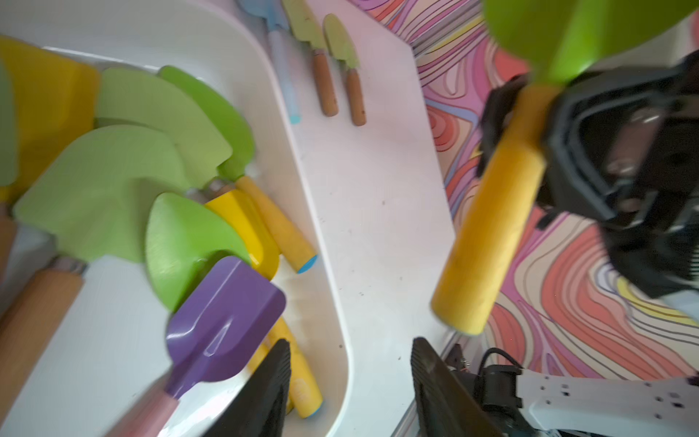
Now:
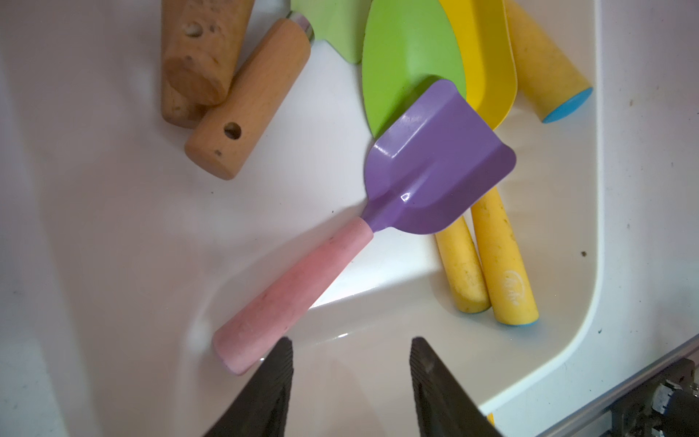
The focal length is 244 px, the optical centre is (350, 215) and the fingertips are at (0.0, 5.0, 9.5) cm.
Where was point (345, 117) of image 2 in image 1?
[139, 306]
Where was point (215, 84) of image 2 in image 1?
out of view
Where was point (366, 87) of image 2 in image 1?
[157, 277]
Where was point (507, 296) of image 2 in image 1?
[299, 397]
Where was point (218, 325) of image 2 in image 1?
out of view
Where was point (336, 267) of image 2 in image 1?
out of view
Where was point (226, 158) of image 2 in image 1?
out of view
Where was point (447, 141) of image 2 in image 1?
[237, 297]
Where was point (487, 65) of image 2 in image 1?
[258, 237]
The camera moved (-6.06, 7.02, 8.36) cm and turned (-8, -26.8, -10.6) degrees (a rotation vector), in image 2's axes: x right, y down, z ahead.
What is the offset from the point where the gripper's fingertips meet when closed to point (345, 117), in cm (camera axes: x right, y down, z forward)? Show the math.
Same point in image 1: (139, 306)
Lens distortion: small, but non-square pixels can throw off triangulation
Estimated depth: about 15.2 cm
Right of the camera: about -0.3 cm
Down from the camera: about -5.7 cm
From the fingertips = (right, down, depth) - fingertips = (-0.3, -5.7, 15.2) - (0.0, 5.0, 9.5) = (-0.3, -10.7, 5.7) cm
Between the fingers? no
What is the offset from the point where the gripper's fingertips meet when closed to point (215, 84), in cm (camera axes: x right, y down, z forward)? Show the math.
Same point in image 1: out of view, so can't triangulate
Estimated depth: about 9.6 cm
Right of the camera: about -5.3 cm
Down from the camera: about -4.8 cm
From the fingertips = (right, down, depth) - fingertips = (-5.3, -4.8, 9.6) - (0.0, 5.0, 9.5) = (-5.3, -9.8, 0.1) cm
Between the fingers? no
